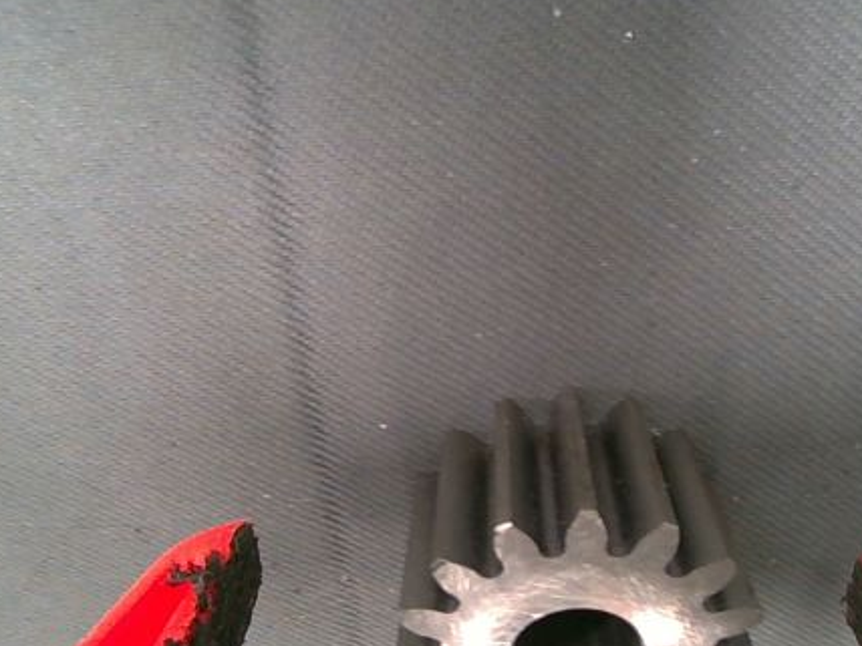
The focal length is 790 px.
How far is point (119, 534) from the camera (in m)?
0.11
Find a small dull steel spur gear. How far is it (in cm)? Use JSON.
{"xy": [579, 604], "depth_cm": 8.1}
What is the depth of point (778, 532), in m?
0.11
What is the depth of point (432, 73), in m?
0.08
